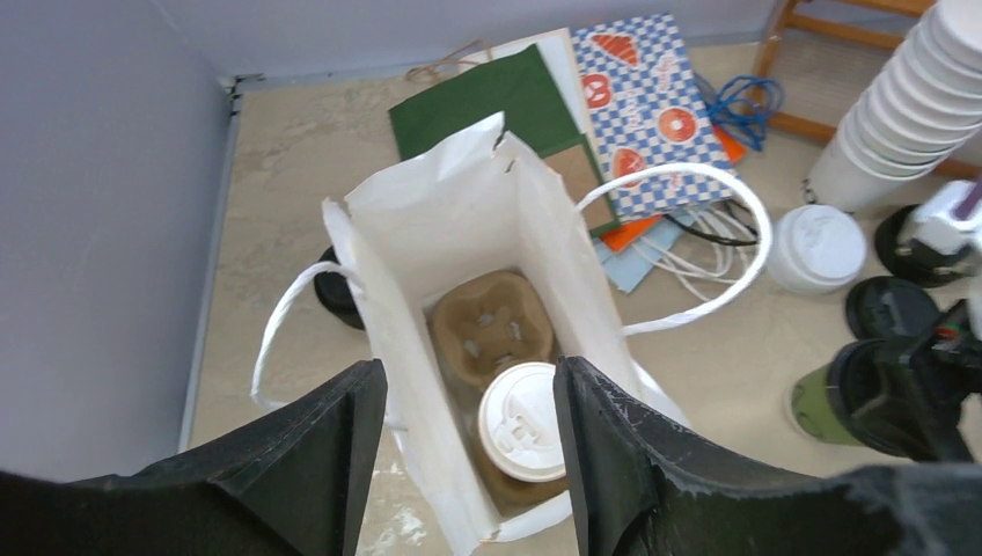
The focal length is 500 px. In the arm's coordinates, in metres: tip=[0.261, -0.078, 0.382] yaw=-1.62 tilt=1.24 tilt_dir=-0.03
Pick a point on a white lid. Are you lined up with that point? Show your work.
White lid: at (517, 414)
Spot straight below the gripper: (507, 444)
Offset right in the image ≈ 0.008 m
Offset up in the image ≈ 0.021 m
Image right, in the arm's axes = (cos(yaw), sin(yaw)) = (cos(-1.62), sin(-1.62)) = (-0.049, -0.999)
Image up, in the arm's axes = (-sin(yaw), cos(yaw)) = (0.999, -0.049)
Move = offset right × image right + offset up × image up = 0.008 × (-0.049, -0.999) + 0.021 × (0.999, -0.049) = (0.021, -0.009) m
Goal = tip + move = (0.261, -0.078) + (0.021, -0.009) = (0.282, -0.087) m
Distance to move = √(0.021² + (-0.009)²) = 0.023 m
Lined up (within 0.02 m)? 0.023 ≥ 0.02, so no
